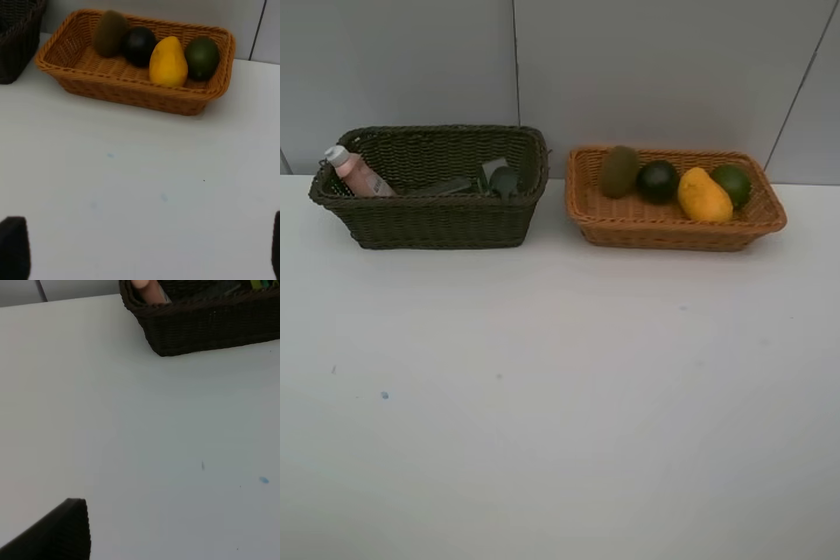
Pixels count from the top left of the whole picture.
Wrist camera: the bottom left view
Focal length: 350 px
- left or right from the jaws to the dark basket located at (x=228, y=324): right
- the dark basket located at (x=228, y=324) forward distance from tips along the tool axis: 418 mm
